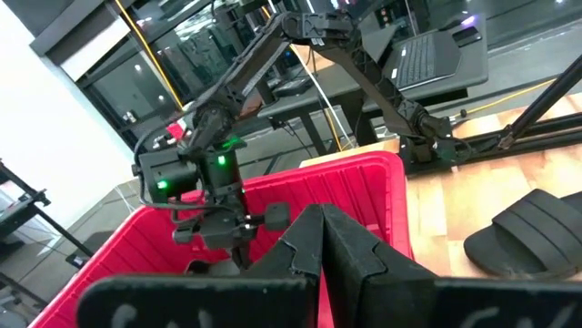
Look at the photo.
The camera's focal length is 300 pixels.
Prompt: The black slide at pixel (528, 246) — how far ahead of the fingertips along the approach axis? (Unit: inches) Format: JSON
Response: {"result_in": 9.4}

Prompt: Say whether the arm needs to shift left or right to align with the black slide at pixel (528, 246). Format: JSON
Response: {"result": "right"}

